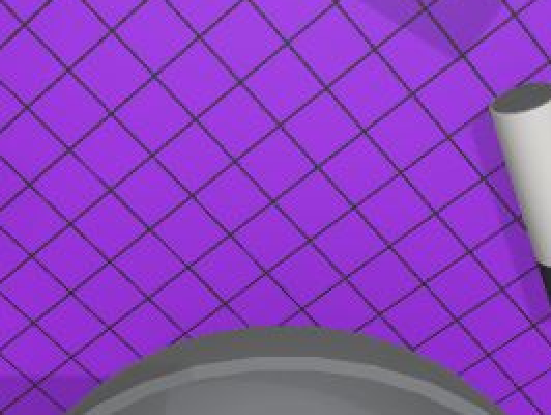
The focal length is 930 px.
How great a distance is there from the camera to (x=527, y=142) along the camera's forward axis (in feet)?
0.61

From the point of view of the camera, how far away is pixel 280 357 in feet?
0.57

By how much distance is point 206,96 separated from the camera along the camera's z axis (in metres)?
0.20

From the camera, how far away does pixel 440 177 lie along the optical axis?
0.675 feet

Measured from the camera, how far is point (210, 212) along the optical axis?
0.685ft

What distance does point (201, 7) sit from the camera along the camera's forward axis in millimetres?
189

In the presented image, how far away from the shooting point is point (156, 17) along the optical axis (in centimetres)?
19.0
